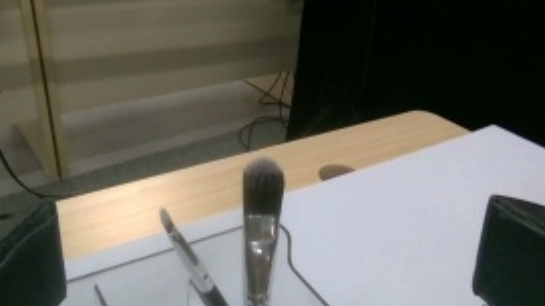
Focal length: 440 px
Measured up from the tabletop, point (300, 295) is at 0.083 metres.
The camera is 0.222 metres above the tabletop.
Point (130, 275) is 0.100 metres above the tabletop.
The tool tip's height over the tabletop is 0.157 metres.
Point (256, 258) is 0.096 metres above the tabletop.
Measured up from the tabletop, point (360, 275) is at 0.000 metres.
